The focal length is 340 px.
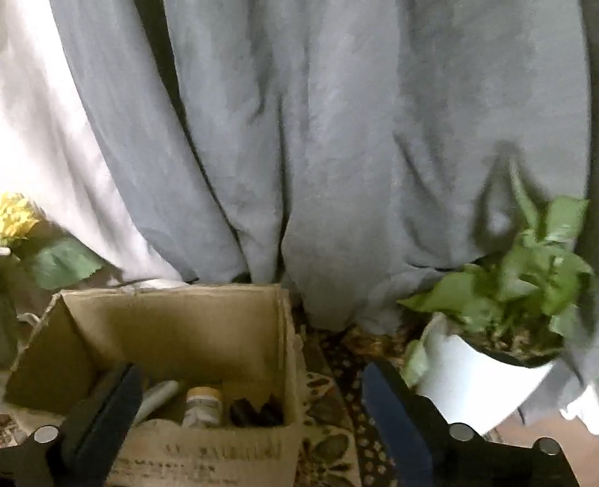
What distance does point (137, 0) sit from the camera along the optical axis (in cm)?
22.1

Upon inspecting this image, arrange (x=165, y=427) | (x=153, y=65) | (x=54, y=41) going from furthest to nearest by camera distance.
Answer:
(x=54, y=41)
(x=153, y=65)
(x=165, y=427)

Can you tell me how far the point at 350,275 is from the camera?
1.159 feet

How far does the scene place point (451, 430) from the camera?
72 mm

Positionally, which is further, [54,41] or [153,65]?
[54,41]

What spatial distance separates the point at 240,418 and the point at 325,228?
0.676 ft

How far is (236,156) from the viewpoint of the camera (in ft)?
1.011

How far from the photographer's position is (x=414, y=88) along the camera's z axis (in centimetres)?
31.7

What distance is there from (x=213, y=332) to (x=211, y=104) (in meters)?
0.221

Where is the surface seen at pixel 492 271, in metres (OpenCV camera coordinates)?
(0.170, 0.021, 0.263)

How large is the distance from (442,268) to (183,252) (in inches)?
13.46

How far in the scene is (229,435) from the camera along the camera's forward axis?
180 mm

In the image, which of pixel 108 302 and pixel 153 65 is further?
pixel 108 302

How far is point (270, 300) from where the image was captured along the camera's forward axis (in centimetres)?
31.4

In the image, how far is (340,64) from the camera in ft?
0.741

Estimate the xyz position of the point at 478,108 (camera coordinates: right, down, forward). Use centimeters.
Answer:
(16.5, -12.3, 26.0)

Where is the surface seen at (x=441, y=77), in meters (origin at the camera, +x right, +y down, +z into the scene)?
(0.141, -0.160, 0.280)

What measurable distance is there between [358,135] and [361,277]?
0.159 m

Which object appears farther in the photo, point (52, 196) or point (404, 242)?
point (404, 242)

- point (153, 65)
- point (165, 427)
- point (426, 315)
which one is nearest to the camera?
point (165, 427)

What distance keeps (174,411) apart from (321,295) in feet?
0.689

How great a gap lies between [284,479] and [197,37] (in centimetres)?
37.3

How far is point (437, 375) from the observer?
0.287 metres
